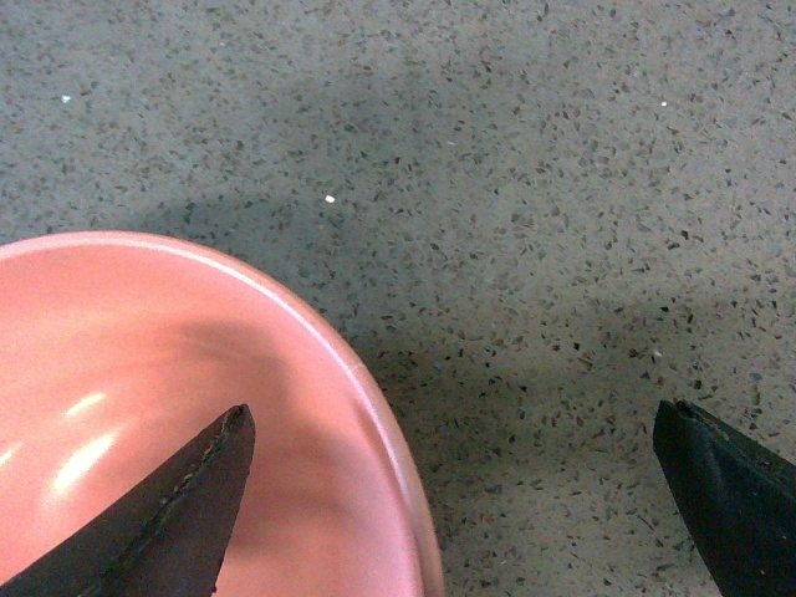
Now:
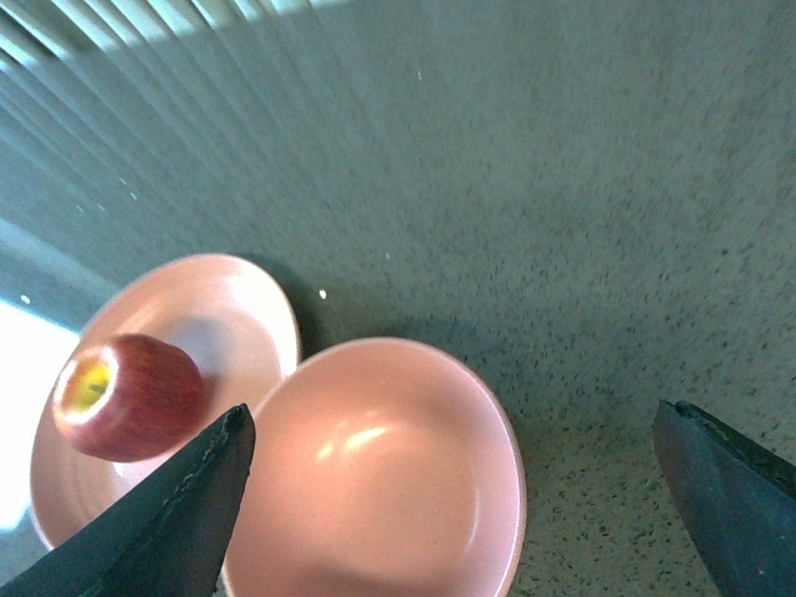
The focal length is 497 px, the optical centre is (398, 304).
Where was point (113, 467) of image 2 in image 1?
out of view
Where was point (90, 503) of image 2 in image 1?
out of view
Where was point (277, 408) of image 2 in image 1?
out of view
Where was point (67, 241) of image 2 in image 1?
out of view
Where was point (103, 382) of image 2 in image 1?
out of view
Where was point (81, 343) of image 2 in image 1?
out of view
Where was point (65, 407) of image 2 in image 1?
out of view
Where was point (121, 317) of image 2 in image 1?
out of view
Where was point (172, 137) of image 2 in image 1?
out of view
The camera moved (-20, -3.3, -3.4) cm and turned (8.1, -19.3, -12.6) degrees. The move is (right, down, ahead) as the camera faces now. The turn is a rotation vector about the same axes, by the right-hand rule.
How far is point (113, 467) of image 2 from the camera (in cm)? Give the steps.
Same point in image 1: out of view, so can't triangulate
Estimated depth ≈ 31.8 cm
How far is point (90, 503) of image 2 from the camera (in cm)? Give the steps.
Same point in image 1: out of view, so can't triangulate
Estimated depth ≈ 30.4 cm
